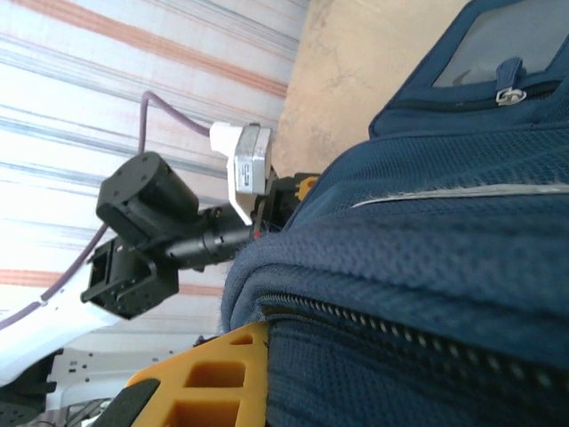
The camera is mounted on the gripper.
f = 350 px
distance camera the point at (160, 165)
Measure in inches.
~11.1 inches
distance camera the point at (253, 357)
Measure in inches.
~2.8 inches
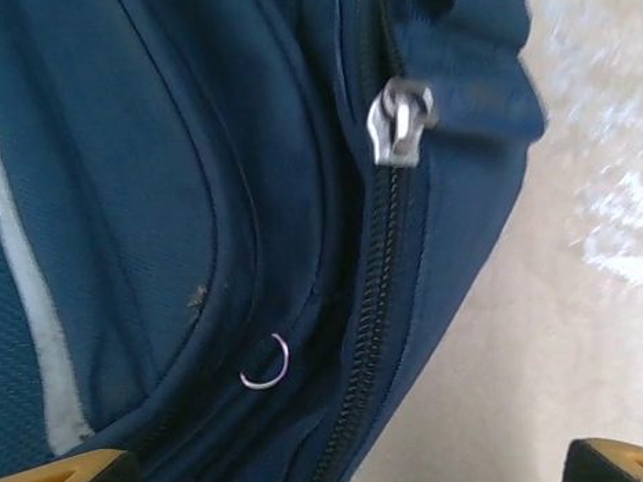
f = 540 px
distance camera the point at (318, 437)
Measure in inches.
~4.1 inches
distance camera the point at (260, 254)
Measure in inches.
~4.9 inches
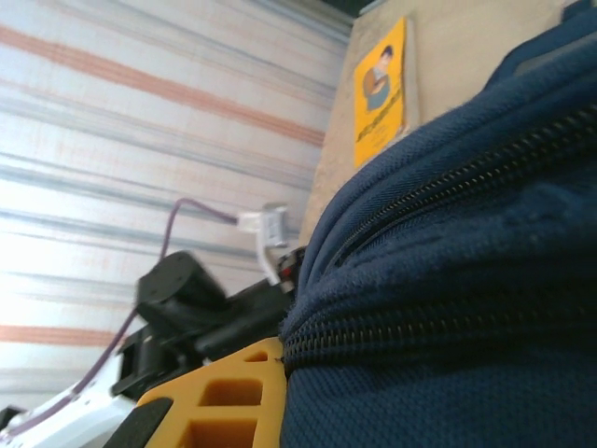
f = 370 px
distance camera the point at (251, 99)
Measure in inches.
~30.0 inches
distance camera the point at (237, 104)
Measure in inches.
~29.7 inches
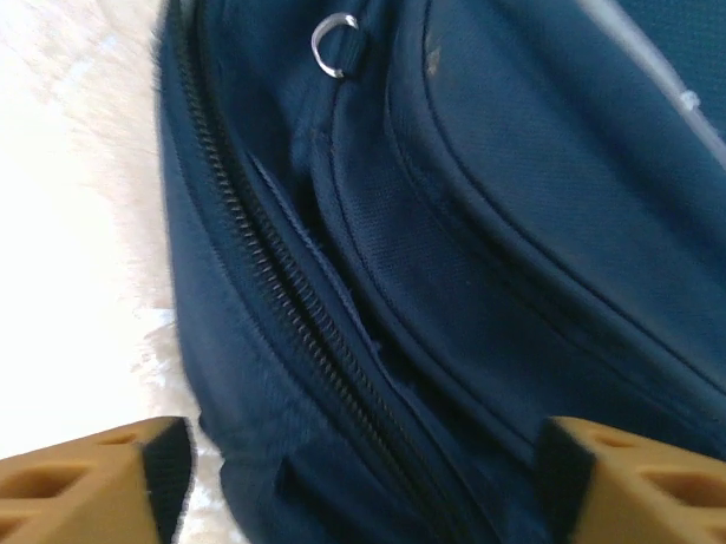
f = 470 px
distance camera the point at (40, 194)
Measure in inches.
~4.8 inches
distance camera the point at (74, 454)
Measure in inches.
~2.9 inches
